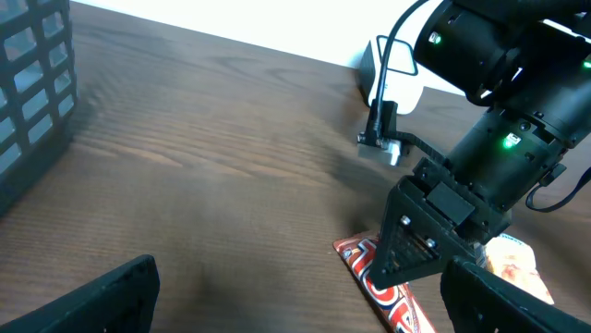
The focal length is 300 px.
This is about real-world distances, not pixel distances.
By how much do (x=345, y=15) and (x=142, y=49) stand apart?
35.2 cm

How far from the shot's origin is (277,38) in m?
0.571

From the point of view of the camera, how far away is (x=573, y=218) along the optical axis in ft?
1.410

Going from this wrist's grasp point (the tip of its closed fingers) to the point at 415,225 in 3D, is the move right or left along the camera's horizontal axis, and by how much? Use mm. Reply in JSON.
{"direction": "right", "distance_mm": 80}

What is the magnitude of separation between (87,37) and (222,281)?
42.5 cm

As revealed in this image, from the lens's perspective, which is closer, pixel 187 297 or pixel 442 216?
pixel 442 216

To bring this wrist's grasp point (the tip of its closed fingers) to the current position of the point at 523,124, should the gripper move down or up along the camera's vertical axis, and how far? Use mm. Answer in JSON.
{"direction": "up", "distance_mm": 61}

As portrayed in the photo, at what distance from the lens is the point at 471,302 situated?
8.0 cm

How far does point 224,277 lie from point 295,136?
0.210 meters

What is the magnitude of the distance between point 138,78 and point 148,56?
6.4cm

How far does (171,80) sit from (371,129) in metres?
0.300

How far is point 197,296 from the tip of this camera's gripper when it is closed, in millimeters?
157

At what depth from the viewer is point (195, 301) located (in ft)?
0.713

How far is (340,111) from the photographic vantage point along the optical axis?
1.555 feet

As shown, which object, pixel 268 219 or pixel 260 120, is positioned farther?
pixel 260 120

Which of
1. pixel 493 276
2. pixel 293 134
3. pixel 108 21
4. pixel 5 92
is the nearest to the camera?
pixel 493 276

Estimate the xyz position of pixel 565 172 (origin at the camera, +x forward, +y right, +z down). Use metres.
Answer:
(0.531, 0.480, 0.009)

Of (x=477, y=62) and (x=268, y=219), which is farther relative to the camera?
(x=268, y=219)

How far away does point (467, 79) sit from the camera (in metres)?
0.202

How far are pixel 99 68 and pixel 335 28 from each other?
39.7 centimetres

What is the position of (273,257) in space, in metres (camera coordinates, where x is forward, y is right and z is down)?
(0.260, -0.021, 0.078)

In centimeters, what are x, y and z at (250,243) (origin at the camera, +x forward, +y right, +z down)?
(26.4, -4.1, 6.7)

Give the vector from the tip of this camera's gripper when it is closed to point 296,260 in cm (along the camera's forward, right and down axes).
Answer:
(16.9, 0.0, 4.8)

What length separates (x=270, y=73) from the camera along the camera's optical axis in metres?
0.503

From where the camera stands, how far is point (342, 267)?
271 millimetres

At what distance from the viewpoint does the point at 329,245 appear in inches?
11.21

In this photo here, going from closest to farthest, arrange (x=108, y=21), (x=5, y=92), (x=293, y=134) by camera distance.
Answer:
1. (x=5, y=92)
2. (x=293, y=134)
3. (x=108, y=21)
